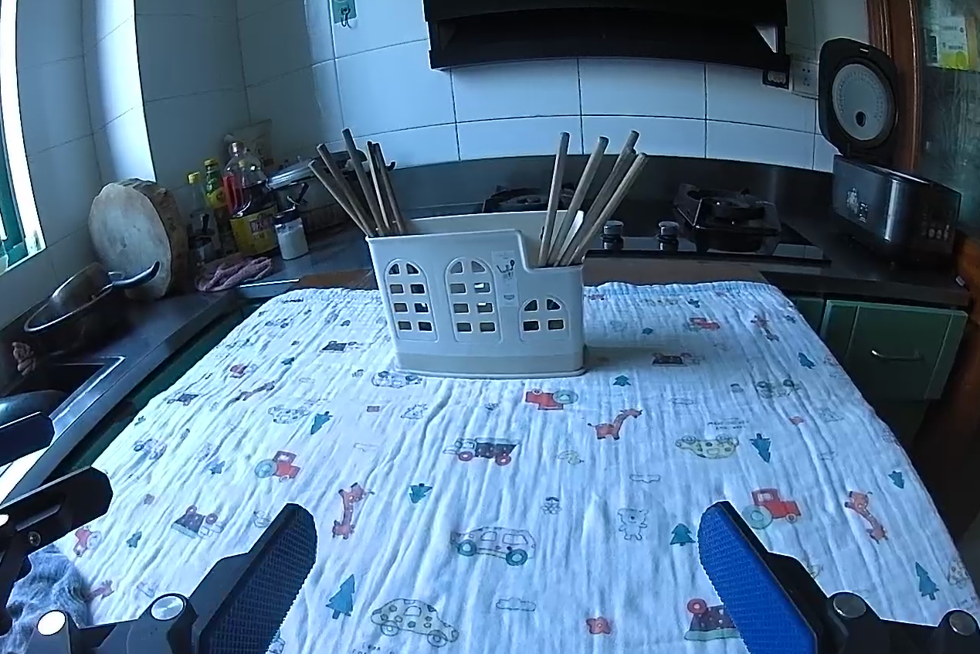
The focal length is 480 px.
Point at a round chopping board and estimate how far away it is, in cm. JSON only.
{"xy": [133, 216], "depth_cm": 75.3}
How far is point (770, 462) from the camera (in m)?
0.315
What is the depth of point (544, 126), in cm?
111.2
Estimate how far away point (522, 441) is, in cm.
36.9
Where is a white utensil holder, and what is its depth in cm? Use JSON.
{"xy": [468, 307], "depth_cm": 42.4}
